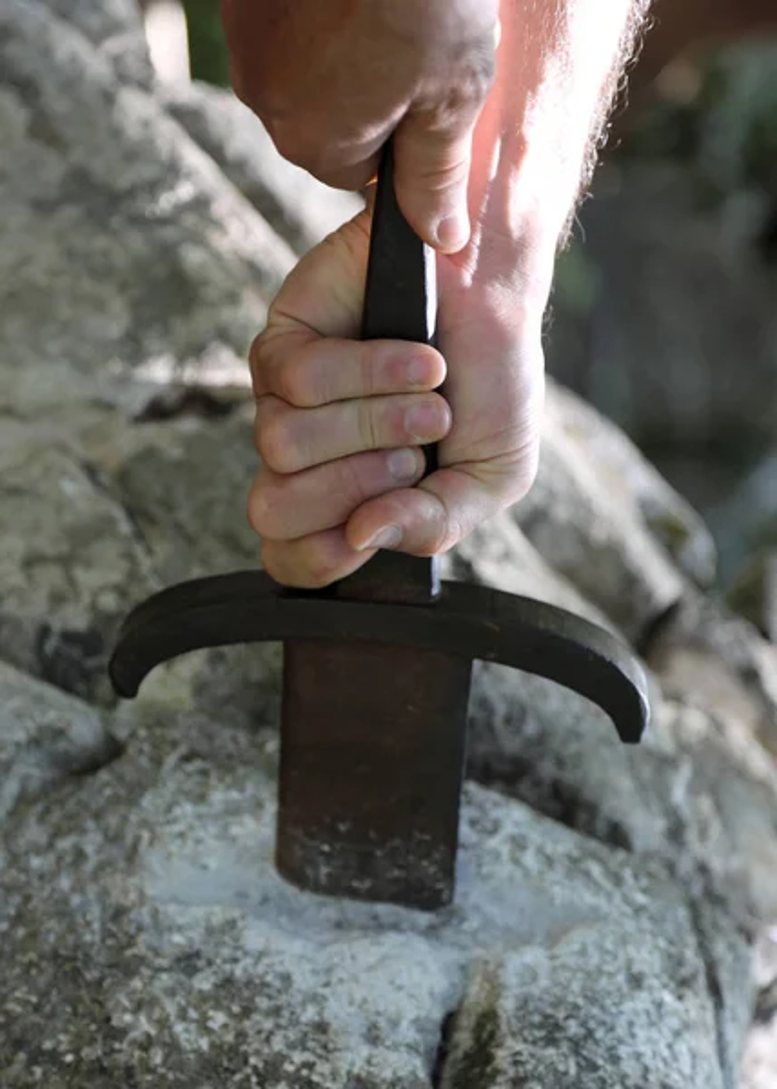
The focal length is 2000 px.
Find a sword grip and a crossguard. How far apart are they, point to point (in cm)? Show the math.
Sword grip: at (411, 323), depth ≈ 69.9 cm
Crossguard: at (389, 627), depth ≈ 74.2 cm
Gap in the image plane ≈ 10.8 cm
Depth gap = 74.2 - 69.9 = 4.3 cm
Distance = √(gap in the image plane² + depth gap²) = √(10.8² + 4.3²) = 11.6 cm
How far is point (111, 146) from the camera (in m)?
1.085
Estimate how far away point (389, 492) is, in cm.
71.7
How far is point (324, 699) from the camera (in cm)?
77.3
